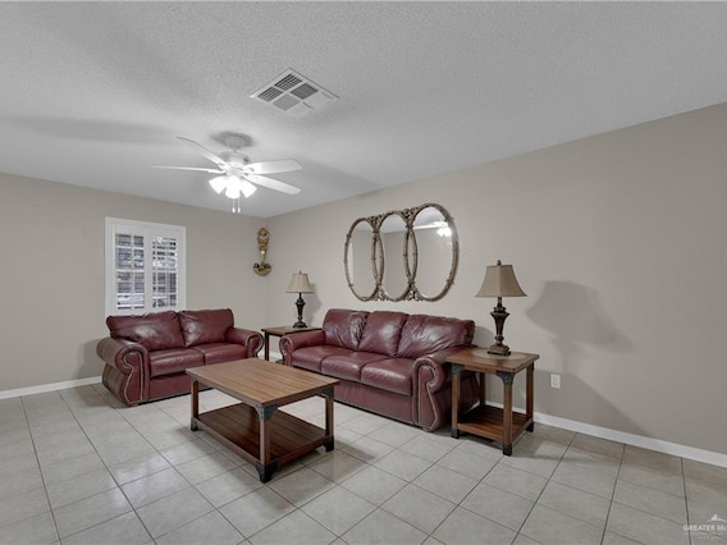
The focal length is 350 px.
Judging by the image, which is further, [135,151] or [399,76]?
[135,151]

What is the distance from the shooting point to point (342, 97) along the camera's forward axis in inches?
92.5

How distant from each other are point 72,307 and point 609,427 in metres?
5.85

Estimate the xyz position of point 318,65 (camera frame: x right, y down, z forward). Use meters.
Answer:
(-0.27, -1.20, 2.00)

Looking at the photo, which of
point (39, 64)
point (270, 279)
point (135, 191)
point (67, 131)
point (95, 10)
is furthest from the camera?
point (270, 279)

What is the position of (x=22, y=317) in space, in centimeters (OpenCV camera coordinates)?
(-395, 53, 381)

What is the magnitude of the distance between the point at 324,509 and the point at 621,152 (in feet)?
11.3

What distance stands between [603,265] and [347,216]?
10.0ft

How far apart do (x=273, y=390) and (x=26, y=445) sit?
2.07m

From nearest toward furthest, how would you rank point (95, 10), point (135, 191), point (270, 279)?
point (95, 10) → point (135, 191) → point (270, 279)

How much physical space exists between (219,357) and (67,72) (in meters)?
3.07

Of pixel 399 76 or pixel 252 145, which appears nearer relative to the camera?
pixel 399 76

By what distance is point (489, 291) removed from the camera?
3.04 metres

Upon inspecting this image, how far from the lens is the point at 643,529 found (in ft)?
6.20

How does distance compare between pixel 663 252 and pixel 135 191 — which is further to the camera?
pixel 135 191

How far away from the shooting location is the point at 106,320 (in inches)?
158

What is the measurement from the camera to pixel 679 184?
2728 millimetres

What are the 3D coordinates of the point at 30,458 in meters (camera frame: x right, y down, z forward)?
(-2.43, 1.36, 2.41)

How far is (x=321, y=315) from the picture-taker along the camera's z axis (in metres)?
5.30

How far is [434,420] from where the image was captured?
2.99 meters

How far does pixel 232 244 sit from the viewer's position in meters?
5.83

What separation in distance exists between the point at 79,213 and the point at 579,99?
17.8 ft

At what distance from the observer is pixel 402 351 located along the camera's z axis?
3.82 meters
